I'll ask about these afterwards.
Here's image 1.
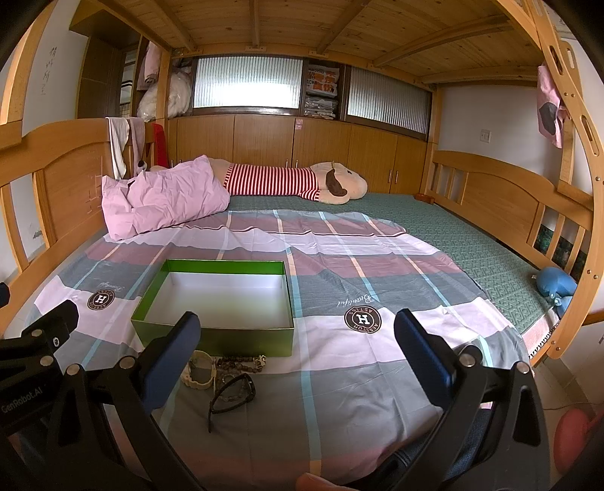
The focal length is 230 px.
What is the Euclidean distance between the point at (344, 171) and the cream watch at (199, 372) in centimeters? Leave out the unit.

123.7

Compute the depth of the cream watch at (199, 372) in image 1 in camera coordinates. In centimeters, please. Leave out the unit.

31.0

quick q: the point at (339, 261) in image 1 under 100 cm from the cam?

yes

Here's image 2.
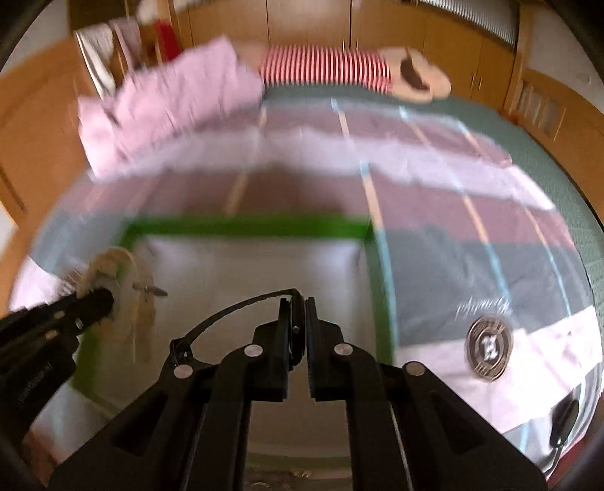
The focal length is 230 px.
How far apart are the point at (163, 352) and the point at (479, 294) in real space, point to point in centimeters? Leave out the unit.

37.3

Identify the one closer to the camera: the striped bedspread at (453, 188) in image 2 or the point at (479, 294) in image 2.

point at (479, 294) in image 2

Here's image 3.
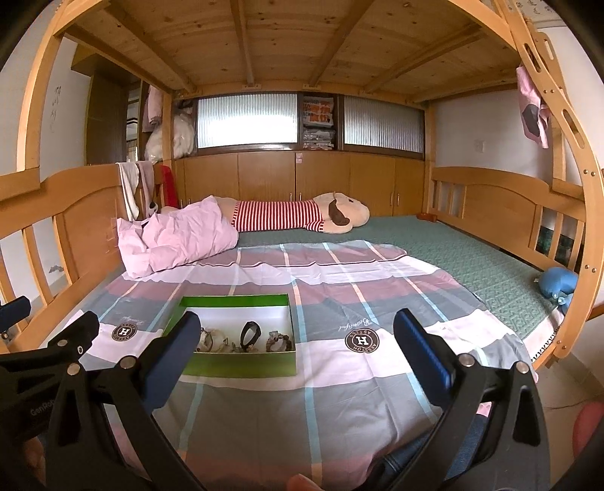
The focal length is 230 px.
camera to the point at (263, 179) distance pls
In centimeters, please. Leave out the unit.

149.0

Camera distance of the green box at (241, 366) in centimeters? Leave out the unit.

37.4

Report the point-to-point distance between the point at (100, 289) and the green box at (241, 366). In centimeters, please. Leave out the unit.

65.6

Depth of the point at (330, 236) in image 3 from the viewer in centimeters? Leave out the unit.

123.7

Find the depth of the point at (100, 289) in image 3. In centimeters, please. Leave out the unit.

60.2

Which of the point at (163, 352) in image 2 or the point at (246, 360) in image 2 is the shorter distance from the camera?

point at (246, 360) in image 2

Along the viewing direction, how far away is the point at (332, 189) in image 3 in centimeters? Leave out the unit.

157.5

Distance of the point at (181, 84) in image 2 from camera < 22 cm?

no

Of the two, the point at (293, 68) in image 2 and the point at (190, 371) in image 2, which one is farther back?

point at (293, 68) in image 2

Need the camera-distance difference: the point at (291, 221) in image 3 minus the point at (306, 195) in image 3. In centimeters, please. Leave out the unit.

-21.3

